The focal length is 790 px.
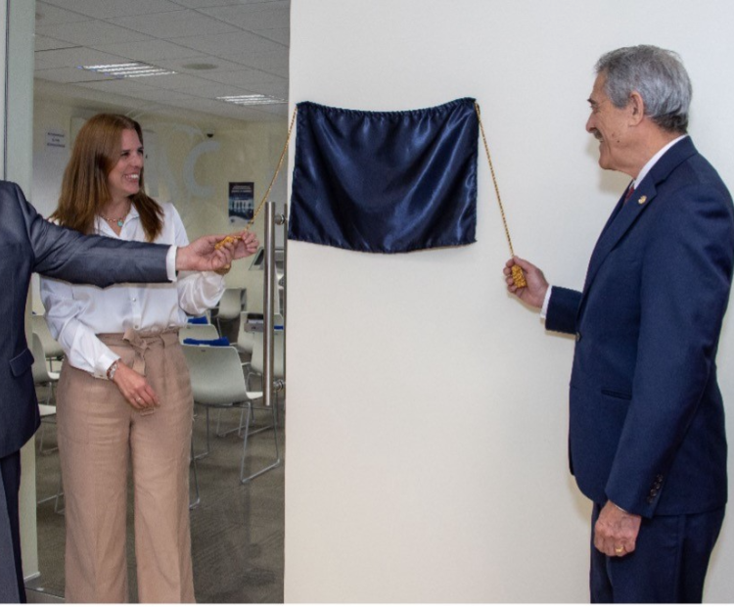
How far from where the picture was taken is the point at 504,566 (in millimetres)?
2537

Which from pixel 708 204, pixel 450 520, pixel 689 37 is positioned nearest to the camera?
pixel 708 204

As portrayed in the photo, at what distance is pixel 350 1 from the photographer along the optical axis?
2.61 m

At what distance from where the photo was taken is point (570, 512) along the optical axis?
8.02 ft

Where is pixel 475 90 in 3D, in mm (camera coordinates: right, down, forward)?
(339, -668, 2479)

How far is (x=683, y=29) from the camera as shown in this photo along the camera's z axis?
7.19ft

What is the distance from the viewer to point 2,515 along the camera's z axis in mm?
1991

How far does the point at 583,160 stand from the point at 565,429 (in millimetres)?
821

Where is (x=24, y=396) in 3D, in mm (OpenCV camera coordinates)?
(-908, 248, 2096)

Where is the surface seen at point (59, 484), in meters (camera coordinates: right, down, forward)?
(-1.27, 0.75, 3.27)

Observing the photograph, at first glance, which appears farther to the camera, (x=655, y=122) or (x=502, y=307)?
(x=502, y=307)

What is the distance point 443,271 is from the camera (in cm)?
256

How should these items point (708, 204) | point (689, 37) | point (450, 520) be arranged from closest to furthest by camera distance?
point (708, 204)
point (689, 37)
point (450, 520)

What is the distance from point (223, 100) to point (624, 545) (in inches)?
81.0

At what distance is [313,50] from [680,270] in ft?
5.09

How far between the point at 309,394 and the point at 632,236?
4.50 ft

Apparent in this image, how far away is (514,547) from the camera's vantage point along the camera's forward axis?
252 cm

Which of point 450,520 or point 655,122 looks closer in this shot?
point 655,122

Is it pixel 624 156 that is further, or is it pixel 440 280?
pixel 440 280

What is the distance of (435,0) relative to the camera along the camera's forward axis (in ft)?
8.22

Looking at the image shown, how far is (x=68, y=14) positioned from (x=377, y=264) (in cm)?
161

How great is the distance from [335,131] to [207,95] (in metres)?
0.64

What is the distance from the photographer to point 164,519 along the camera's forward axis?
2.59m
